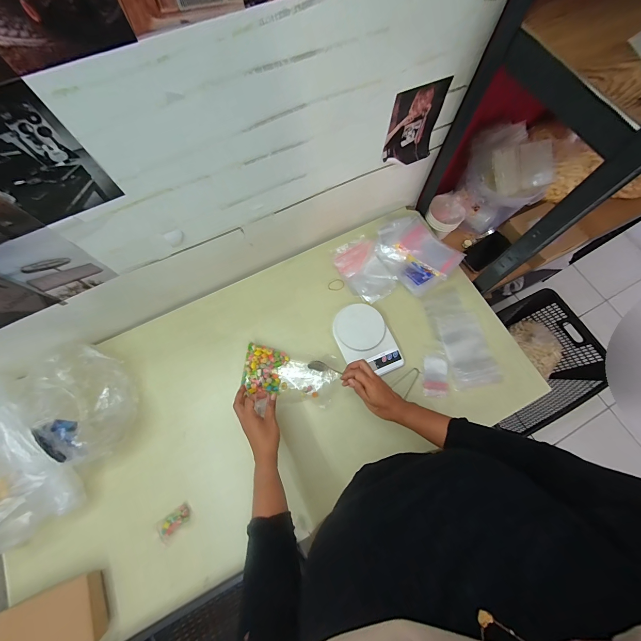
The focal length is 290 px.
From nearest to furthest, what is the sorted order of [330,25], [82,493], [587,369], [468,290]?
[330,25] → [82,493] → [468,290] → [587,369]

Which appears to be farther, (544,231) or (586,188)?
(544,231)

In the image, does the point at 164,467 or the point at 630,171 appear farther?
the point at 164,467

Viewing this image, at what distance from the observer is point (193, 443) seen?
0.675 metres

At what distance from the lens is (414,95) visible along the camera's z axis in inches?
20.08

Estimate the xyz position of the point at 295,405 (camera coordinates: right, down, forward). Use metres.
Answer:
(-0.058, 0.198, 0.669)

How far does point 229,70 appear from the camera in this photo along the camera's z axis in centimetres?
35.6

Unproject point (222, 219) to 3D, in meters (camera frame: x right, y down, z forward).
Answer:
(-0.192, -0.200, 0.567)

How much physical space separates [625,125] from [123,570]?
3.654 feet

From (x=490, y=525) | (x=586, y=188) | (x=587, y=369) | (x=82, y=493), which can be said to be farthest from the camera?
(x=587, y=369)

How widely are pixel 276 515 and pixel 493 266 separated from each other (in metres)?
0.683

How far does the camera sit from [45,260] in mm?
464

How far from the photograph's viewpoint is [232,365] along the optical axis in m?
0.731

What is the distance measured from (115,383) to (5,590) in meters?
0.426

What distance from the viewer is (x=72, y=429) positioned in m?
0.561

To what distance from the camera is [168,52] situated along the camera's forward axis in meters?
0.316

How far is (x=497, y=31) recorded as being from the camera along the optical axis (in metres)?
0.455

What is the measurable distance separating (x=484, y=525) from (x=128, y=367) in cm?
73.3

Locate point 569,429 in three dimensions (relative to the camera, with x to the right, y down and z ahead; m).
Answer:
(1.249, 0.547, 1.446)

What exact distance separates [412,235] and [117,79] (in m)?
0.654

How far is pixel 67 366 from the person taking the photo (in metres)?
0.607

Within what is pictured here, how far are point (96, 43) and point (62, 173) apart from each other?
6.44 inches

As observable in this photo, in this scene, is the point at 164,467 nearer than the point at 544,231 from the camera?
No
